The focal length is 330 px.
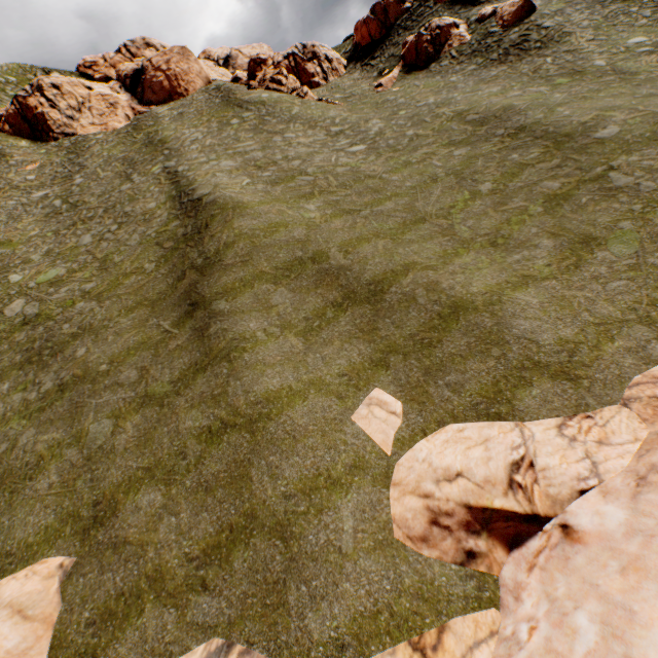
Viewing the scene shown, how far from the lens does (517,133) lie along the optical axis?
19.7 metres

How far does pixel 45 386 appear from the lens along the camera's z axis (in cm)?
1508

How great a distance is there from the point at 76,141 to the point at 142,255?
2769 centimetres

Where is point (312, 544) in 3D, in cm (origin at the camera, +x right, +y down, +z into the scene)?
(-42, 534, 816)

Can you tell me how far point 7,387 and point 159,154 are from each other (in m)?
22.3

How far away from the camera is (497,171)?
1789 centimetres

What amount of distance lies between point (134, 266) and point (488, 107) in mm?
26013

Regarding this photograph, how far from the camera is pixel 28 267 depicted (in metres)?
21.9

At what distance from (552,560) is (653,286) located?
9.56m

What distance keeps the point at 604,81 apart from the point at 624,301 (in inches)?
783

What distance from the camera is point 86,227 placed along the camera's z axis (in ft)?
79.6

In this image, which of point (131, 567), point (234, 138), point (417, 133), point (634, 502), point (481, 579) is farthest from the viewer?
point (234, 138)

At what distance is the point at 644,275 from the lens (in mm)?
11148

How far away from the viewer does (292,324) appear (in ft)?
45.0

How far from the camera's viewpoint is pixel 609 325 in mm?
10281

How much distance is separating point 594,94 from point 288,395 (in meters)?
25.9

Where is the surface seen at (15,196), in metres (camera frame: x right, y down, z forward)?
(-27.46, -11.59, 28.86)

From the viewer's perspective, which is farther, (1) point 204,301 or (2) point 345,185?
(2) point 345,185

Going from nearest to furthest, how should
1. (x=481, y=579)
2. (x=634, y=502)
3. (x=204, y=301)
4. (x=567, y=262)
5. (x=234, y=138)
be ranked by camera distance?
(x=634, y=502)
(x=481, y=579)
(x=567, y=262)
(x=204, y=301)
(x=234, y=138)

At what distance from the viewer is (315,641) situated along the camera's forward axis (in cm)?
708

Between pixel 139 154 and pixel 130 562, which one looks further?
pixel 139 154

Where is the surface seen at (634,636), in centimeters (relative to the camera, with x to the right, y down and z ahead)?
(412, 415, 443)

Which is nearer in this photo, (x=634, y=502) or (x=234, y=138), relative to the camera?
(x=634, y=502)
